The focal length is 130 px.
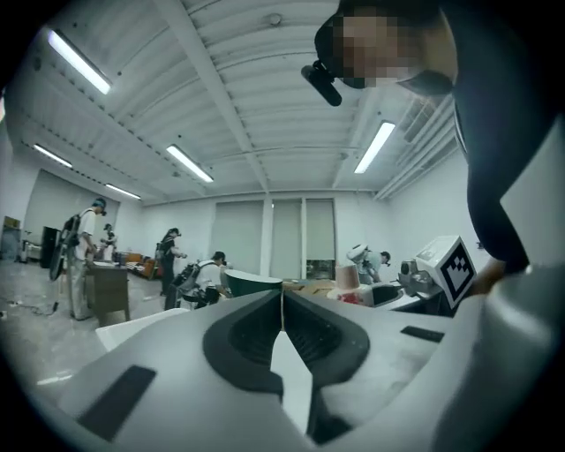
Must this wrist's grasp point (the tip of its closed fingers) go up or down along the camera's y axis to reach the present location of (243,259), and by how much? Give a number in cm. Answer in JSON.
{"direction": "down", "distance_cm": 87.0}

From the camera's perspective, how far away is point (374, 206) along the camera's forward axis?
3.183m

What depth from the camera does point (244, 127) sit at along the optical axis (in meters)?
1.778

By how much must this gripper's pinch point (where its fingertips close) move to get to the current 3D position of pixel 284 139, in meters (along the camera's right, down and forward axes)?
(0.047, -1.530, 1.951)

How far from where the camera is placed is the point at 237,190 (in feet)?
11.799

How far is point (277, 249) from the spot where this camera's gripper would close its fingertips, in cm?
337.4

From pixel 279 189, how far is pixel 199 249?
286.7cm

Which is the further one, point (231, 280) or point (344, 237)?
point (344, 237)

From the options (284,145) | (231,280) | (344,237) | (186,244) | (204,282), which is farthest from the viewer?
(186,244)

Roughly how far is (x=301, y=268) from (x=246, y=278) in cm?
133.5

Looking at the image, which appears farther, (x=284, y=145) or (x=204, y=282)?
(x=284, y=145)

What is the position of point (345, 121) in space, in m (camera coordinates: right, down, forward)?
(0.965, -1.574, 1.591)

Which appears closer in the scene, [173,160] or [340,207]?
[173,160]

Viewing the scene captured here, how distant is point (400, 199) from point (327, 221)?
1983 millimetres

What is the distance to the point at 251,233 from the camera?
358.8cm

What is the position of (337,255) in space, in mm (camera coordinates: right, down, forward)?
(1371, 733, 3072)

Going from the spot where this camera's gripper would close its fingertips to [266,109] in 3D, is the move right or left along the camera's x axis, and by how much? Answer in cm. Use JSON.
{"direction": "left", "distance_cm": 22.0}

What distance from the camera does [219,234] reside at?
366.9 centimetres

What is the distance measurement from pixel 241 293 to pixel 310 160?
3.082 metres

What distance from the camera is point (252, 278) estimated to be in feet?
8.915

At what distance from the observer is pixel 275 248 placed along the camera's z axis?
3.449 m

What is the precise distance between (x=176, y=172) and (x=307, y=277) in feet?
12.408

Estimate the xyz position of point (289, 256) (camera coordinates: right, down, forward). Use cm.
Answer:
(19.4, 79.1, 335.2)

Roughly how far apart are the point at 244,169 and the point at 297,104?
1.814 m

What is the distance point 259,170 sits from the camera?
2.702m

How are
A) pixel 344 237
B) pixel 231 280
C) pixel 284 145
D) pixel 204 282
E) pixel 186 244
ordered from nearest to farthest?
1. pixel 204 282
2. pixel 284 145
3. pixel 231 280
4. pixel 344 237
5. pixel 186 244

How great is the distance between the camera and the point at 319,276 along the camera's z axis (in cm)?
312.3
